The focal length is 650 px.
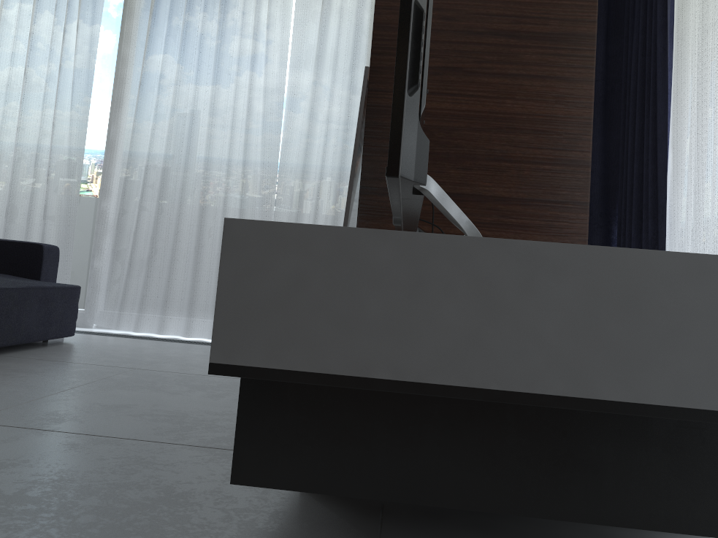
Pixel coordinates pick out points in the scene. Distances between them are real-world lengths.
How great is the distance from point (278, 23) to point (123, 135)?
1.23 m

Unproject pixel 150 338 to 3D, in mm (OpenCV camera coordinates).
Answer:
(-1244, 410, 3891)

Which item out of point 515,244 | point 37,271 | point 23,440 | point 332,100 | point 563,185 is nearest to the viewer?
point 515,244

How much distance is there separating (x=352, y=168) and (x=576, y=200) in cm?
78

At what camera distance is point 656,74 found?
330 cm

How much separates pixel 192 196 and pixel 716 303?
11.9 ft

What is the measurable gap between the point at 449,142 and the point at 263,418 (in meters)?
1.48

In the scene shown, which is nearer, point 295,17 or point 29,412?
point 29,412

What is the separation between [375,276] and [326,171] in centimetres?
322

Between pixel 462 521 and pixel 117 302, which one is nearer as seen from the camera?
pixel 462 521

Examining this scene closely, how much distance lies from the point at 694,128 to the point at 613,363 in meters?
2.70

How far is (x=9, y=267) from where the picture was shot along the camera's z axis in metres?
3.48

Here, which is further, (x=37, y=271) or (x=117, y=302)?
(x=117, y=302)

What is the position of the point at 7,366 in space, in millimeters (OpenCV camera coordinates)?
(-1362, 374, 2542)

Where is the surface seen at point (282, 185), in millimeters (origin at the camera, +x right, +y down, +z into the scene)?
(-478, -518, 3985)

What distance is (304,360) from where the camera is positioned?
0.83m

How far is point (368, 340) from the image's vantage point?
82cm

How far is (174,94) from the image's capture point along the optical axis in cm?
401

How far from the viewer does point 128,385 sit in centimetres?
235

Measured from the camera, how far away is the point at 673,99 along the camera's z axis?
316 centimetres

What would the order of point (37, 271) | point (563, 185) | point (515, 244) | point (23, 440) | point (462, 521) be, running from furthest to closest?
point (37, 271) → point (563, 185) → point (23, 440) → point (462, 521) → point (515, 244)

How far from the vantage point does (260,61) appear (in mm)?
4041

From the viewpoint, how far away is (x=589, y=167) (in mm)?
2208
